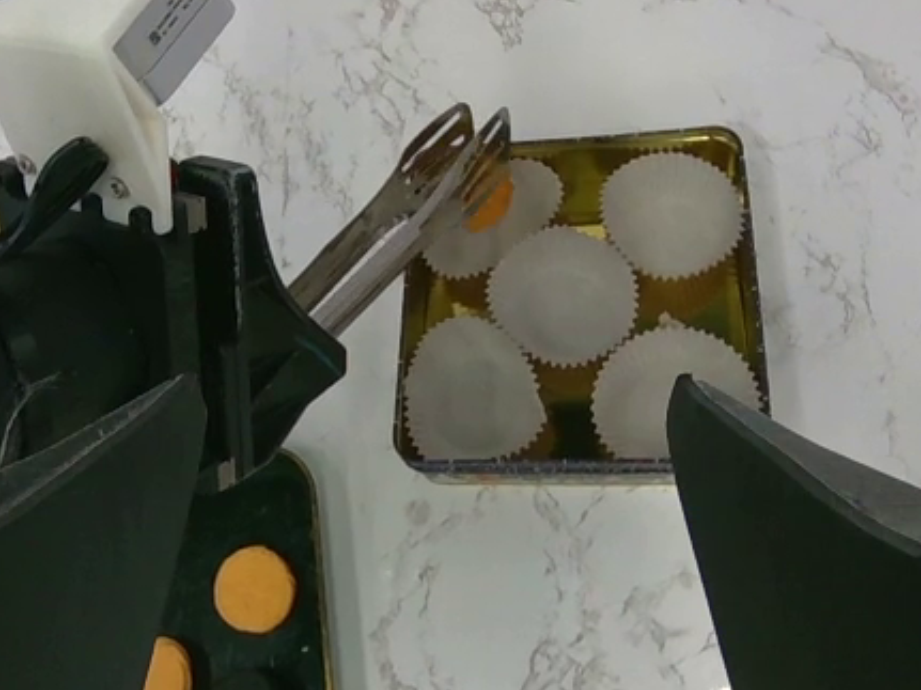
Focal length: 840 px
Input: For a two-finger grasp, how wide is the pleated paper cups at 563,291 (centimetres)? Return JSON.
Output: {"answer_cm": 7.2}
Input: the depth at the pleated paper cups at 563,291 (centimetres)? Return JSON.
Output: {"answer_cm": 42.3}
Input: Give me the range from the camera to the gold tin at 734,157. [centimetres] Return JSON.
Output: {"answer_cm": 42.1}
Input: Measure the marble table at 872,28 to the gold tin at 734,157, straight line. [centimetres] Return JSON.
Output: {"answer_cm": 14.4}
